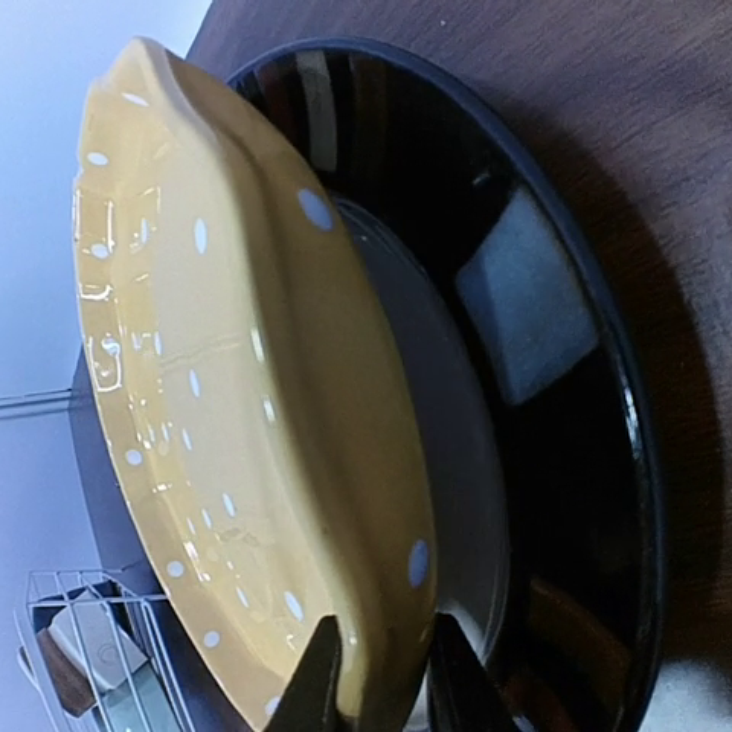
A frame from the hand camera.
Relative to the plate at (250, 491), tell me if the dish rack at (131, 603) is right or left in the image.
left
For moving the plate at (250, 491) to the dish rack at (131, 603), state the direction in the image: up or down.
down
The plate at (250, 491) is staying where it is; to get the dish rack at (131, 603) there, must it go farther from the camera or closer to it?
closer
